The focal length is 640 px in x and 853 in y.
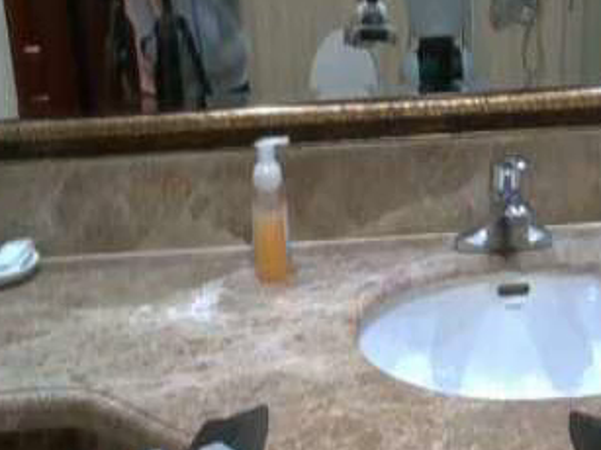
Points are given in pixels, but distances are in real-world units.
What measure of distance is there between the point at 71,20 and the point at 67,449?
1.432 m

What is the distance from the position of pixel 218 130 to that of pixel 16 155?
26.9 centimetres

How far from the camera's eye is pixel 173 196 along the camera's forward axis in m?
0.876

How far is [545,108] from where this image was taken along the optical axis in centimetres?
79.0

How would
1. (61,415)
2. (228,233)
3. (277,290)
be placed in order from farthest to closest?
(228,233)
(277,290)
(61,415)

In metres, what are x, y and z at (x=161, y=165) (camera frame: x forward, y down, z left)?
(0.870, -0.060, 0.179)

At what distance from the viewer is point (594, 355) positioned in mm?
586

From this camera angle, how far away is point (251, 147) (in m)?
0.849

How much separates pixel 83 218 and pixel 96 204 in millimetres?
25

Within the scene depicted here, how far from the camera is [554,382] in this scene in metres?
0.535

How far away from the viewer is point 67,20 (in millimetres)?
1883

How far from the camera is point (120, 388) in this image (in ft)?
1.980

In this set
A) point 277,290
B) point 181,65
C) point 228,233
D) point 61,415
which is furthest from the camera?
point 181,65

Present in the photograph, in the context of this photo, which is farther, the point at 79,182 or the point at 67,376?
the point at 79,182

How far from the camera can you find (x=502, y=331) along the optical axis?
2.147ft

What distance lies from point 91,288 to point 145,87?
934 mm

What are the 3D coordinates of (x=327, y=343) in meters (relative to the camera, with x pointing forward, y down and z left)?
(0.628, 0.087, -0.030)

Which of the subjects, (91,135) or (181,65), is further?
(181,65)

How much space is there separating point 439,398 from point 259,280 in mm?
310

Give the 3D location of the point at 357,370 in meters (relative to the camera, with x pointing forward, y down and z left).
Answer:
(0.574, 0.099, -0.054)

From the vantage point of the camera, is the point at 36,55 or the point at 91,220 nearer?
the point at 91,220

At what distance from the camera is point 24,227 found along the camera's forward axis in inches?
35.85

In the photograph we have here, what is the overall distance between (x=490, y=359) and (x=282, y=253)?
27.9 centimetres
